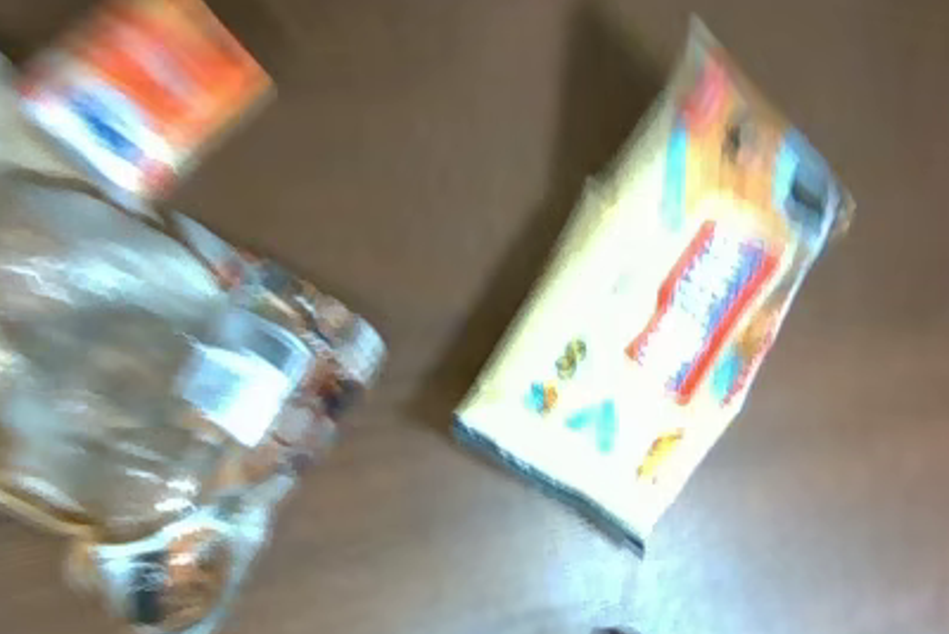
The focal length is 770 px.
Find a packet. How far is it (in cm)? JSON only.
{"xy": [606, 400], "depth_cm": 36.1}
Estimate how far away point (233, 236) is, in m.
0.323
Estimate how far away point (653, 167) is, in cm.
35.4
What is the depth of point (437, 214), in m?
0.356
